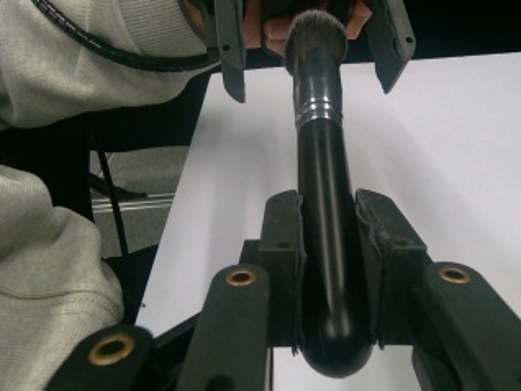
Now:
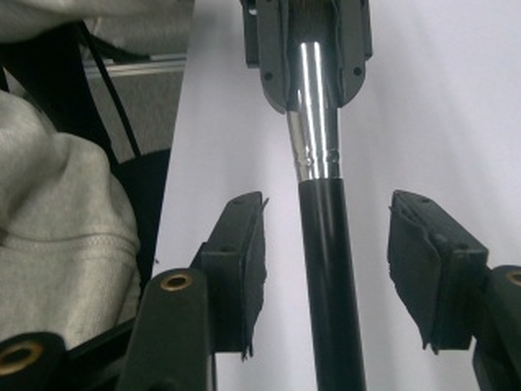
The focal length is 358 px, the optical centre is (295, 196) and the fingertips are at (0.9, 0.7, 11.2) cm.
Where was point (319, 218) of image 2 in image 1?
[319, 191]
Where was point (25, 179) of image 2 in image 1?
[20, 226]
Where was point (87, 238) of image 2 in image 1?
[70, 294]
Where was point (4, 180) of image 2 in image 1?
[0, 217]
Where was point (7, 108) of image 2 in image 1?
[18, 171]
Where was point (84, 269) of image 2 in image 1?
[61, 323]
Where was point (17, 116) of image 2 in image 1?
[26, 178]
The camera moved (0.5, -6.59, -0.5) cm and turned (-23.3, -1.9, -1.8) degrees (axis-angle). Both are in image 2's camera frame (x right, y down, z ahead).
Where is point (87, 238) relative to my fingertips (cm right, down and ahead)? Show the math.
In image 1: (70, 294)
Lens distortion: small
Corrected for the turn = (70, 294) rotated by (23.3, 1.9, 1.8) degrees = (90, 139)
Parallax in y = 139 - 238 = -99 px
Pixels from centre = 139 - 196 = -57 px
Depth = (focal length × move down - pixels from centre × move ahead) / parallax = (358 × (-6.59) - (-57) × (-0.5)) / (-99) = (-2359.22 - 28.5) / (-99) = -2387.72 / (-99) = 24.1 cm
Right of the camera ≈ -14.2 cm
Down from the camera ≈ 2.9 cm
From the fingertips = (right, down, depth) - fingertips = (-14.2, 2.9, 24.1) - (0.9, 0.7, 11.2) = (-15.1, 2.2, 12.9) cm
Is that point where the fingertips would close? no
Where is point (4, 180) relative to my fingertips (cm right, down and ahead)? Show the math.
In image 1: (0, 217)
Lens distortion: small
Corrected for the turn = (0, 217) rotated by (23.3, 1.9, 1.8) degrees = (3, 58)
Parallax in y = 58 - 180 = -122 px
Pixels from centre = 58 - 196 = -138 px
Depth = (focal length × move down - pixels from centre × move ahead) / parallax = (358 × (-6.59) - (-138) × (-0.5)) / (-122) = (-2359.22 - 69) / (-122) = -2428.22 / (-122) = 19.9 cm
Right of the camera ≈ -16.4 cm
Down from the camera ≈ -0.9 cm
From the fingertips = (right, down, depth) - fingertips = (-16.4, -0.9, 19.9) - (0.9, 0.7, 11.2) = (-17.3, -1.6, 8.7) cm
Is that point where the fingertips would close? no
